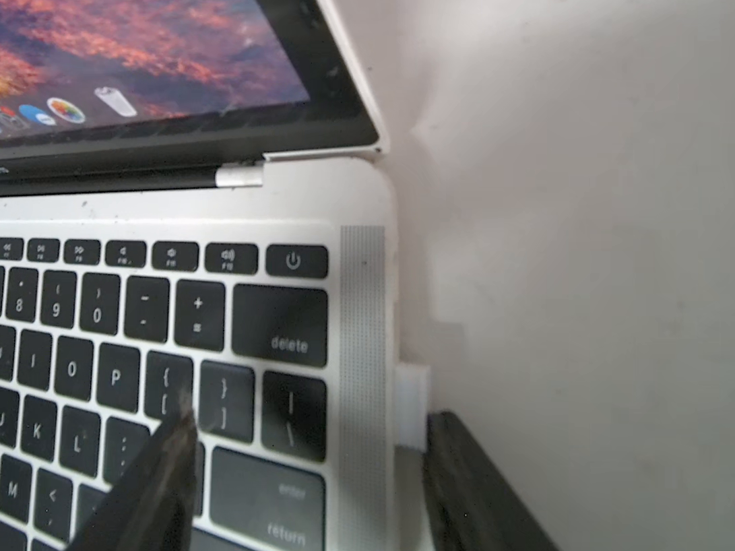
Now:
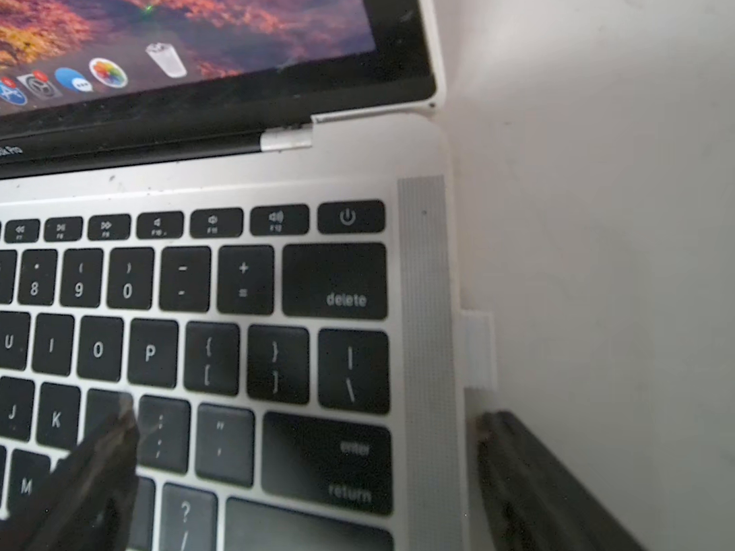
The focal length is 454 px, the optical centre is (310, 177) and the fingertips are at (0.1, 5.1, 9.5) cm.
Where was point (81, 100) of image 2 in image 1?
[48, 132]
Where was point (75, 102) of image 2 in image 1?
[44, 133]
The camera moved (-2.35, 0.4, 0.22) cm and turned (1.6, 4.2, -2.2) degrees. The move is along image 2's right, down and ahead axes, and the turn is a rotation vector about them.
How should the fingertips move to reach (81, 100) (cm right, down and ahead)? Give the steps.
In image 1: (48, 132)
Lens distortion: small
Corrected for the turn = (48, 132) rotated by (-1.6, -4.2, 2.2) degrees = (4, 132)
Shift in x = 4 - 81 = -77 px
Pixels from centre = 4 - 310 = -306 px
Depth = (focal length * move right - pixels from centre * move ahead) / shift = (454 * (-2.35) - (-306) * 0.22) / (-77) = (-1066.9 - (-67.32)) / (-77) = -999.58 / (-77) = 13.0 cm
Right of the camera = (x - centre x) * depth / focal length = (81 - 310) * 13.0 / 454 = -6.6 cm
Down from the camera = (y - centre y) * depth / focal length = (100 - 177) * 13.0 / 454 = -2.2 cm
Offset = (right, down, depth) - fingertips = (-6.6, -2.2, 13.0) - (0.1, 5.1, 9.5) = (-6.7, -7.3, 3.5) cm
Between the fingers? no
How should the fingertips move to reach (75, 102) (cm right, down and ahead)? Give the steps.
In image 1: (44, 133)
Lens distortion: small
Corrected for the turn = (44, 133) rotated by (-1.6, -4.2, 2.2) degrees = (0, 133)
Shift in x = 0 - 75 = -75 px
Pixels from centre = 0 - 310 = -310 px
Depth = (focal length * move right - pixels from centre * move ahead) / shift = (454 * (-2.35) - (-310) * 0.22) / (-75) = (-1066.9 - (-68.2)) / (-75) = -998.7 / (-75) = 13.3 cm
Right of the camera: about -6.9 cm
Down from the camera: about -2.0 cm
Offset = (right, down, depth) - fingertips = (-6.9, -2.0, 13.3) - (0.1, 5.1, 9.5) = (-7.0, -7.1, 3.8) cm
Between the fingers? no
